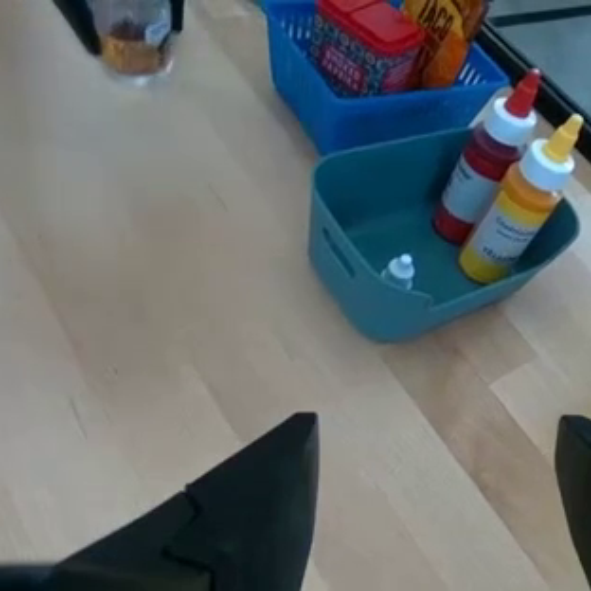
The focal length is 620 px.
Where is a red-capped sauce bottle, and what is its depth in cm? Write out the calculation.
Location: (501, 135)
Edge pixels: (441, 234), (538, 76)
Span in the image = sqrt((538 - 441)^2 + (234 - 76)^2) = 185 px
Real span ≈ 11.4 cm
Distance from the camera = focal length * real span / span in the image = 620 * 11.4 / 185 = 38.2 cm
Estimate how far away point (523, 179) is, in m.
0.342
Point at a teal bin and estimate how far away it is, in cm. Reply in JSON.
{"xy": [379, 182], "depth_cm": 38.0}
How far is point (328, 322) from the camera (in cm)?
35.2
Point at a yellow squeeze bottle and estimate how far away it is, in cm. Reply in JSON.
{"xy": [535, 179], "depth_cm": 33.8}
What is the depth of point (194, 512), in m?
0.068
